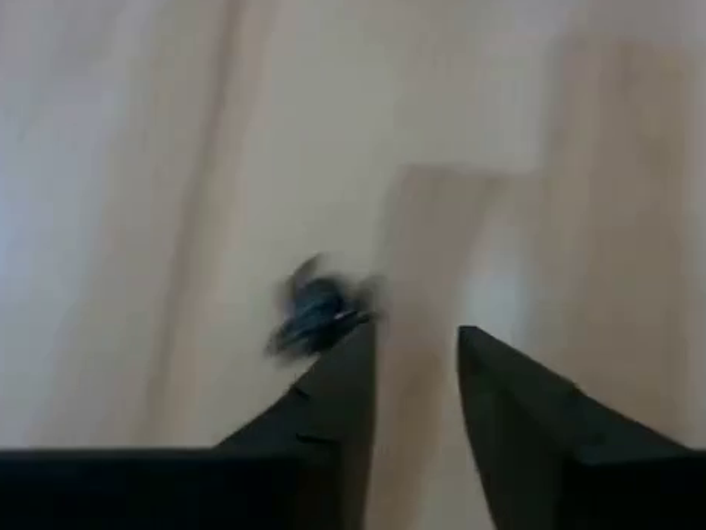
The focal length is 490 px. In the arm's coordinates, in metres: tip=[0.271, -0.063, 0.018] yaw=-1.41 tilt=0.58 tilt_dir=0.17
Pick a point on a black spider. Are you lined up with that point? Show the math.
Black spider: pixel (327, 304)
Going straight down, the gripper lands at: (411, 352)
Error right in the picture ≈ -0.023 m
Error up in the picture ≈ 0.014 m
Picture right, in the arm's axes = (cos(yaw), sin(yaw)) = (cos(-1.41), sin(-1.41)) = (0.160, -0.987)
Picture up, in the arm's axes = (-sin(yaw), cos(yaw)) = (0.987, 0.160)
Move = error right · picture right + error up · picture up = -0.023 · (0.160, -0.987) + 0.014 · (0.987, 0.160) = (0.010, 0.025) m
Target = tip + move = (0.271, -0.063) + (0.010, 0.025) = (0.281, -0.038) m
Distance to move = √(0.010² + 0.025²) = 0.027 m
Lined up (within 0.02 m)? 0.027 ≥ 0.02, so no
